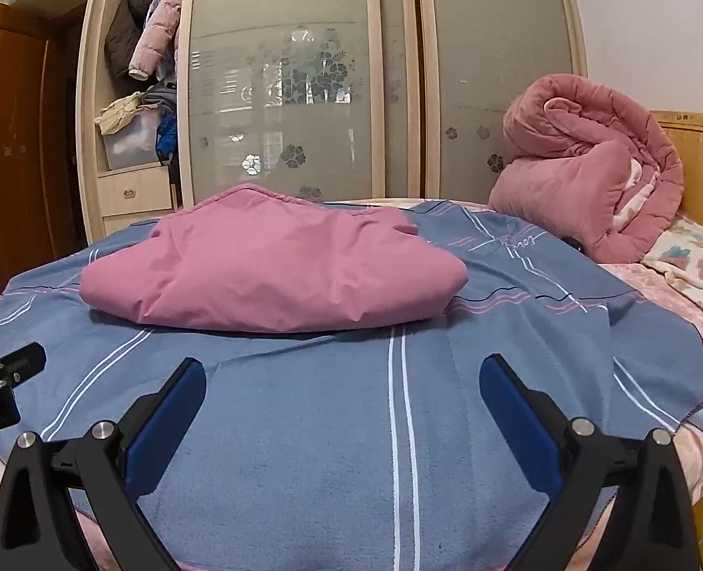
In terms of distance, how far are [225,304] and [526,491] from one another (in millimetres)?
333

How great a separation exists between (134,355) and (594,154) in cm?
102.4

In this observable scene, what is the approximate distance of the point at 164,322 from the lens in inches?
13.48

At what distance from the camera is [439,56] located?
3.331 feet

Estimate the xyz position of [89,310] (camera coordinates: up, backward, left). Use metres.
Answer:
(-0.042, -0.361, 0.374)

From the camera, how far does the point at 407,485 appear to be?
19.3 centimetres

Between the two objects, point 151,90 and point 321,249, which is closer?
point 321,249

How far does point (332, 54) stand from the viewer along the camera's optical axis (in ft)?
3.290

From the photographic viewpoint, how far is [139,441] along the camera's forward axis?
0.064 meters

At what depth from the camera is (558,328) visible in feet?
1.050

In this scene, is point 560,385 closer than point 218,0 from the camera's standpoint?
Yes

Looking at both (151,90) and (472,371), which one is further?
(151,90)

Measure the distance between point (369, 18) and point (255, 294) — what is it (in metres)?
1.189

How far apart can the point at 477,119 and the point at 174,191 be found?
129.0 centimetres

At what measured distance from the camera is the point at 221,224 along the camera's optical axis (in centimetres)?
46.5

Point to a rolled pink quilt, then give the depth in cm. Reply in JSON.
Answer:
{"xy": [590, 174], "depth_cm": 61.7}

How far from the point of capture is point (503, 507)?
0.534 feet

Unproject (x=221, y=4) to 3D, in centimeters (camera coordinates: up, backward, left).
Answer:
(109.4, -86.1, 51.0)
